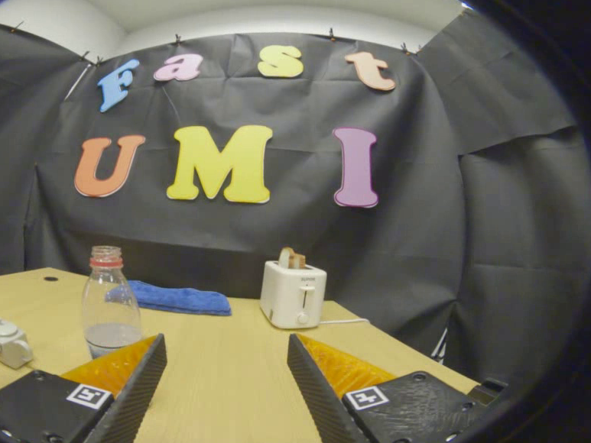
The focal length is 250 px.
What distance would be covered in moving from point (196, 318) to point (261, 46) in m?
1.35

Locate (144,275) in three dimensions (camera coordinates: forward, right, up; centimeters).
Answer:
(72.3, -52.3, -21.8)

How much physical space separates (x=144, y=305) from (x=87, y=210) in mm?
562

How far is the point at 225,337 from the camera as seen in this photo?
17.83 inches

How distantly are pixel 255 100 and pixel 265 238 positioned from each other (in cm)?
61.9

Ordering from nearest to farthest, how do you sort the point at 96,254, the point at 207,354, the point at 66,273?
the point at 96,254
the point at 207,354
the point at 66,273

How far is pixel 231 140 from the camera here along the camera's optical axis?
81.2 cm

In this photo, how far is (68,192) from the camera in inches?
28.19

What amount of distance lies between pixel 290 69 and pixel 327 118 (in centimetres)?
36.6

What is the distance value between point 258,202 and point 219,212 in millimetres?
136

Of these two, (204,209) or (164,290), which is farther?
(204,209)

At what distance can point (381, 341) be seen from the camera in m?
0.48

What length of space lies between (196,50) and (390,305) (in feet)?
5.15

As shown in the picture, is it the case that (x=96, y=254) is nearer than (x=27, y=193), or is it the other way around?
(x=96, y=254)

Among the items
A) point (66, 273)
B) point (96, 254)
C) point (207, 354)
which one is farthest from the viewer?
point (66, 273)

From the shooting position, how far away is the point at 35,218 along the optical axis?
68.1 cm

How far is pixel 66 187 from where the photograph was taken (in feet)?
2.36

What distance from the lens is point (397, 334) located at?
2.412 ft

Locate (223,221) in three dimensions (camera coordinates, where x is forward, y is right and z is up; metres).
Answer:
(0.767, -0.230, 0.002)

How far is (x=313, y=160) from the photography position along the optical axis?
2.630 feet

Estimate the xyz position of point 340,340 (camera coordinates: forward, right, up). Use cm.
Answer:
(48.9, 11.8, -29.6)

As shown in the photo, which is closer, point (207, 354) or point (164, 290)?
point (207, 354)

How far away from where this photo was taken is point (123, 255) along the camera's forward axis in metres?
0.71
